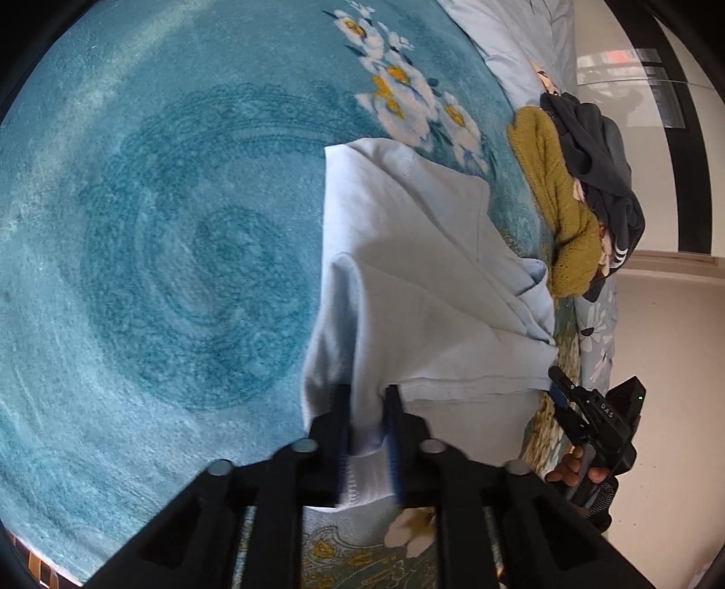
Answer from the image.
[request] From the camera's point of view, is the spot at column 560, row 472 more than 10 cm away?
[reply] yes
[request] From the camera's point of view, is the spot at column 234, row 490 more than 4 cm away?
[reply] yes
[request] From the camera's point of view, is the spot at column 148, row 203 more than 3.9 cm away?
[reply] yes
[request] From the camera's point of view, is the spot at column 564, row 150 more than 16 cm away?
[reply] yes
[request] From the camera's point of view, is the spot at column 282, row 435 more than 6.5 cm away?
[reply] yes
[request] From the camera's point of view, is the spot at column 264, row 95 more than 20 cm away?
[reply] no
